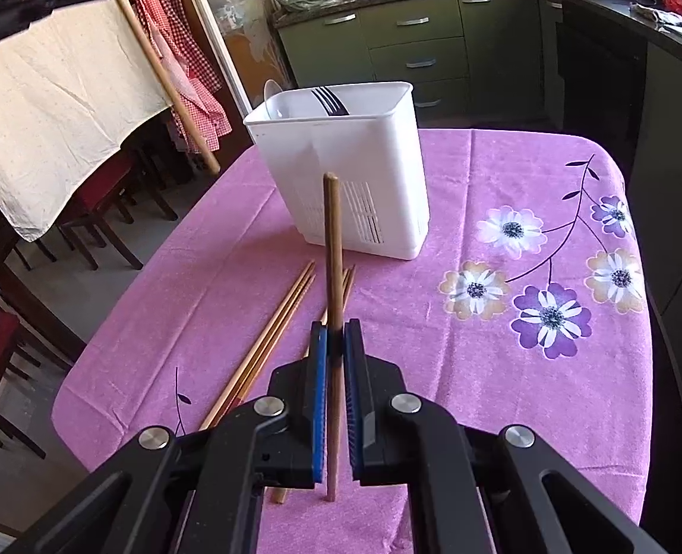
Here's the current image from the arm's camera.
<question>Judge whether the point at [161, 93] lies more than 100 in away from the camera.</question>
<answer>no</answer>
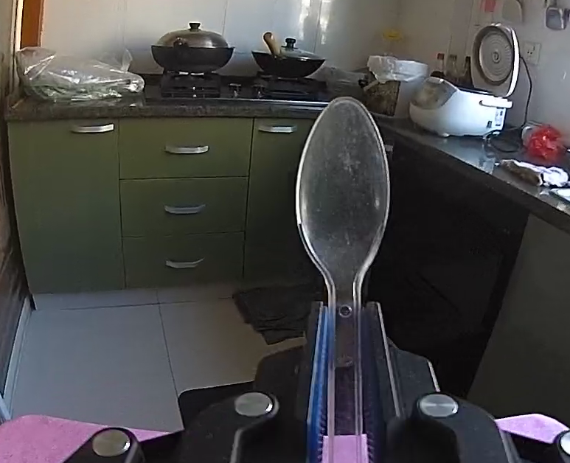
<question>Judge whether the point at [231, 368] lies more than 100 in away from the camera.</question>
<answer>no</answer>
